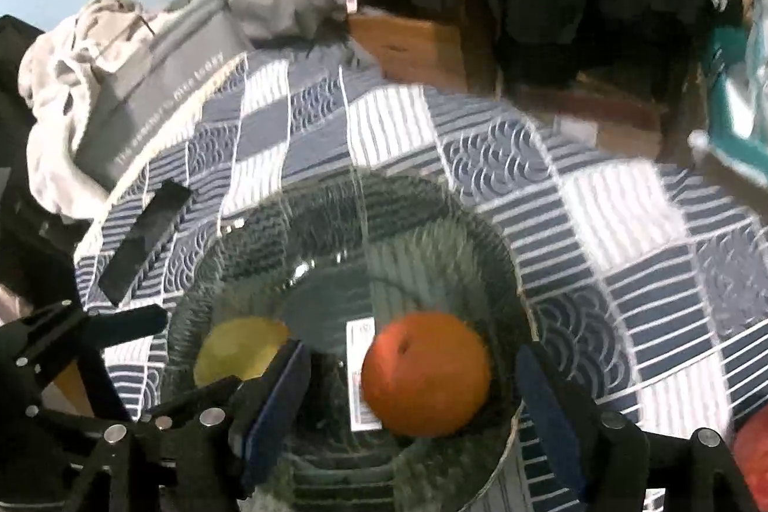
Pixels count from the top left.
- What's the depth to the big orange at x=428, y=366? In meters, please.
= 0.158
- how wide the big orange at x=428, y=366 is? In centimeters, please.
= 6.3
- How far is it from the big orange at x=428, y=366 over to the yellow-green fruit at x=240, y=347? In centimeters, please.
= 10.9
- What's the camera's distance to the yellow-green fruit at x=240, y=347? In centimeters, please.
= 18.5
